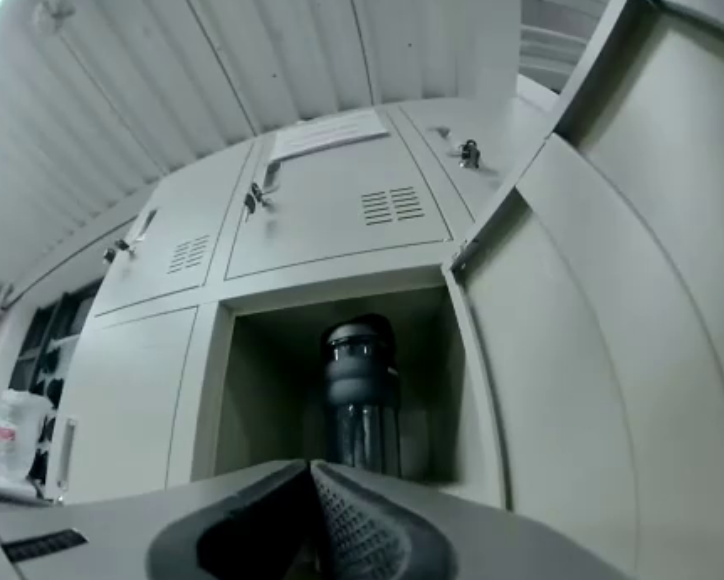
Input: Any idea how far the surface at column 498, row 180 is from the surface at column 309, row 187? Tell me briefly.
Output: Approximately 0.240 meters.
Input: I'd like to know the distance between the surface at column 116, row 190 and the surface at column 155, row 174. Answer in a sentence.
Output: My estimate is 0.350 meters.
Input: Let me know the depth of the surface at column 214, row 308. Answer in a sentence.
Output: It's about 0.247 meters away.
